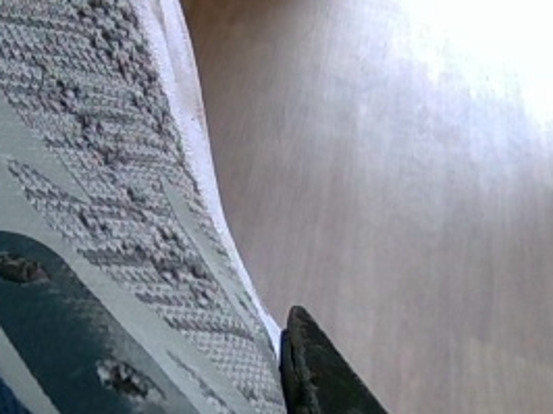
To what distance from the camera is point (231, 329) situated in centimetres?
8.0

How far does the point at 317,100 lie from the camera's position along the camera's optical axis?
34.69 inches

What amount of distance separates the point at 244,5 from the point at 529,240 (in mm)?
399

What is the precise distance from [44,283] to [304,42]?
0.893 meters

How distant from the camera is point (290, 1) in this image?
97.9 cm

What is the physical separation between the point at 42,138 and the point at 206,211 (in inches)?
0.83

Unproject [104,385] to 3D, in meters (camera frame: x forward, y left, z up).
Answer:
(0.064, 0.013, -0.014)

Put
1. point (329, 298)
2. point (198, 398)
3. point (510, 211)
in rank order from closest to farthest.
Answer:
1. point (198, 398)
2. point (329, 298)
3. point (510, 211)

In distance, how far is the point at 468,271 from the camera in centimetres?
82.1

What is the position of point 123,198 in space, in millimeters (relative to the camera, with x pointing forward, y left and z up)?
(84, 16, 1)

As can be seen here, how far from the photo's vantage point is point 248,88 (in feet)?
2.787

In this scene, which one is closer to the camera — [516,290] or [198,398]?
[198,398]

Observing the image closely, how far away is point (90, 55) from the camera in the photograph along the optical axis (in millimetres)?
99

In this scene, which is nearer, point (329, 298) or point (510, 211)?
point (329, 298)

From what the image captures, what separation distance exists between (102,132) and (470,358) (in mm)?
708

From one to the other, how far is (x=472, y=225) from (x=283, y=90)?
23.6 cm

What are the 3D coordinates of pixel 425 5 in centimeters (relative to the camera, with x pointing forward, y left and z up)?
(111.2, -19.7, 27.1)

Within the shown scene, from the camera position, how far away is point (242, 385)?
3.02 inches

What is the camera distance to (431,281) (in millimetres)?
792

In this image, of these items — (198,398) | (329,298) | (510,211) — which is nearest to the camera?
(198,398)

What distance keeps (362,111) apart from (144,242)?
832mm

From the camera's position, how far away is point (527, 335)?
0.799m
